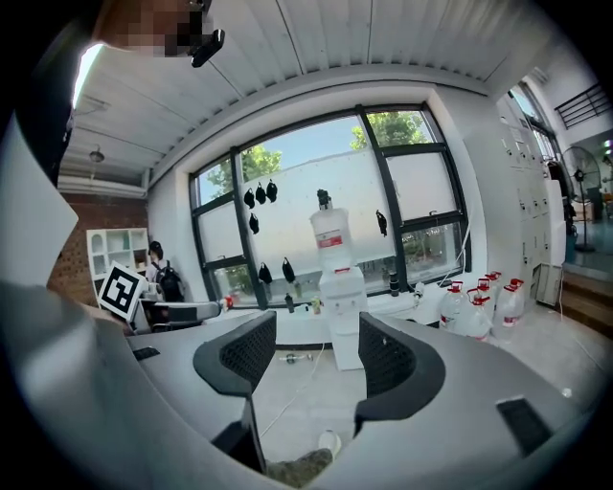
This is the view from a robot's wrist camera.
<question>What distance separates the point at x=355, y=217 from the camera? Round it.</question>
<answer>Roughly 149 centimetres</answer>
<question>Between the point at x=184, y=201 and the dispenser near x=347, y=320, what's closest to the camera?</question>
<answer>The dispenser near x=347, y=320</answer>
<question>closest to cam between the point at x=203, y=298 and the point at x=417, y=180?</question>
<answer>The point at x=417, y=180</answer>
<question>Which one is less deep in the scene, the point at x=306, y=167 or the point at x=343, y=297?</question>
<answer>The point at x=343, y=297</answer>
<question>Estimate how far from the lens the point at x=339, y=261 is. Round it.</question>
<answer>Roughly 96 centimetres</answer>
